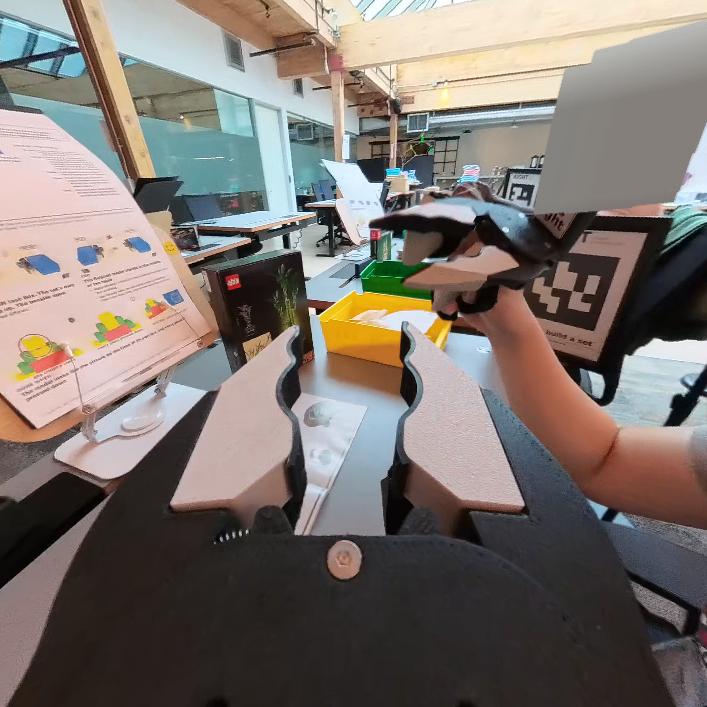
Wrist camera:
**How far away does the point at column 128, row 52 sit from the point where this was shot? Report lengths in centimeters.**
about 350 centimeters

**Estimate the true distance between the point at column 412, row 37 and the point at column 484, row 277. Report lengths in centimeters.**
about 681 centimeters

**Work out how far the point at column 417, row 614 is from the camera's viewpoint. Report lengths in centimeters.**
about 4 centimeters

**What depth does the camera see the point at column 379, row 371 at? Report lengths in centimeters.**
about 70 centimeters

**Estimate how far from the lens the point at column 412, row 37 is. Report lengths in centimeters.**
about 475 centimeters

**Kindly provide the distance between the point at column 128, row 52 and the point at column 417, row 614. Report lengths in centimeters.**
about 565 centimeters

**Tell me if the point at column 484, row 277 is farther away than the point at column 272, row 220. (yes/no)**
no

